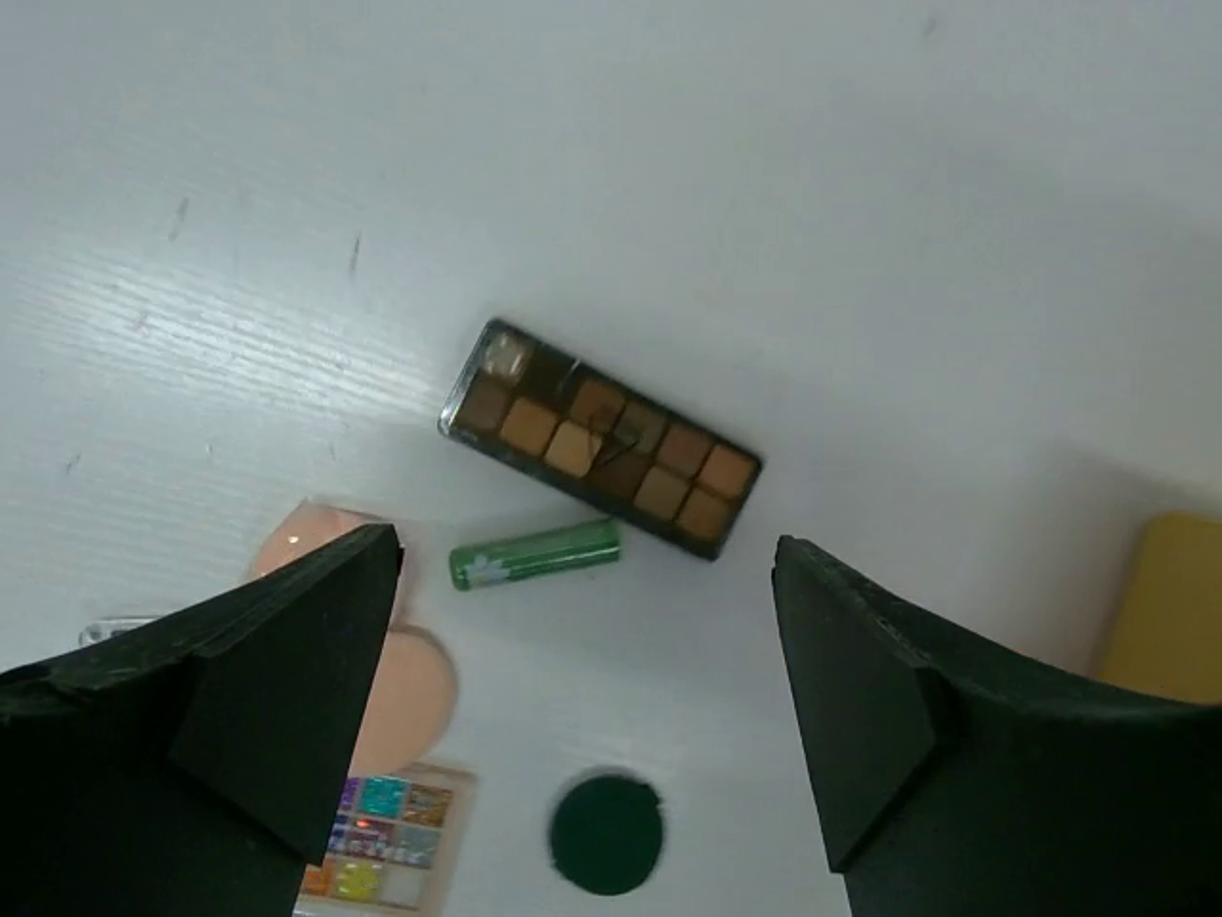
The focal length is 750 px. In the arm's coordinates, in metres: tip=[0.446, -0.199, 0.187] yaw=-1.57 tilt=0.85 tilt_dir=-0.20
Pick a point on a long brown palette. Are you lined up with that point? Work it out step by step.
Long brown palette: at (600, 438)
Where the gripper would land if lowered straight down: (509, 483)
Gap right in the picture ≈ 0.039 m
Gap up in the picture ≈ 0.019 m
Picture right, in the arm's axes = (cos(yaw), sin(yaw)) = (cos(-1.57), sin(-1.57)) = (0.001, -1.000)
Picture up, in the arm's axes = (-sin(yaw), cos(yaw)) = (1.000, 0.001)
Move = gap right × picture right + gap up × picture up = 0.039 × (0.001, -1.000) + 0.019 × (1.000, 0.001) = (0.019, -0.039) m
New position = tip + move = (0.446, -0.199) + (0.019, -0.039) = (0.465, -0.238) m
Distance to move = √(0.019² + (-0.039)²) = 0.043 m
Lined up (within 0.02 m)? 0.043 ≥ 0.02, so no
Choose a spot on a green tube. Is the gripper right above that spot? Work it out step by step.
Green tube: at (535, 554)
Where the gripper would land if lowered straight down: (509, 483)
Gap right in the picture ≈ 0.010 m
Gap up in the picture ≈ -0.029 m
Picture right, in the arm's axes = (cos(yaw), sin(yaw)) = (cos(-1.57), sin(-1.57)) = (0.001, -1.000)
Picture up, in the arm's axes = (-sin(yaw), cos(yaw)) = (1.000, 0.001)
Move = gap right × picture right + gap up × picture up = 0.010 × (0.001, -1.000) + (-0.029) × (1.000, 0.001) = (-0.029, -0.010) m
New position = tip + move = (0.446, -0.199) + (-0.029, -0.010) = (0.417, -0.209) m
Distance to move = √((-0.029)² + (-0.010)²) = 0.031 m
Lined up (within 0.02 m)? 0.031 ≥ 0.02, so no
